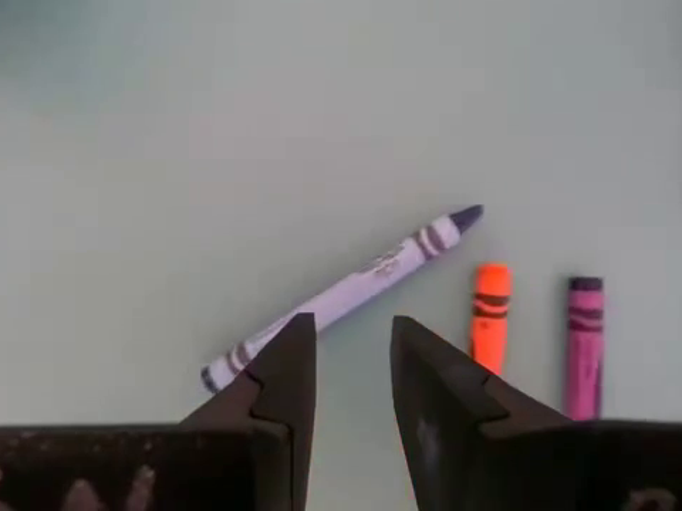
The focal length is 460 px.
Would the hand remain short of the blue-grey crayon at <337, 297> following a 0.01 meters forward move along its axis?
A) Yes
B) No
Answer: A)
